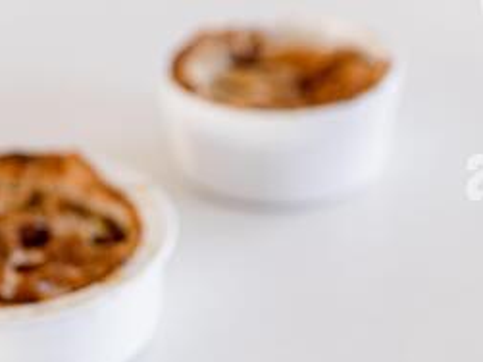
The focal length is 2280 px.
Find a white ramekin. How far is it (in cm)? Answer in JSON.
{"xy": [287, 133], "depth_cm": 98.0}
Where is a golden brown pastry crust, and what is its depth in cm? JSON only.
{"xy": [272, 70], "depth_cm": 104.3}
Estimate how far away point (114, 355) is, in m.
0.903
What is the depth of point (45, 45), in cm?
119.0
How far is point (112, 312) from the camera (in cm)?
89.2
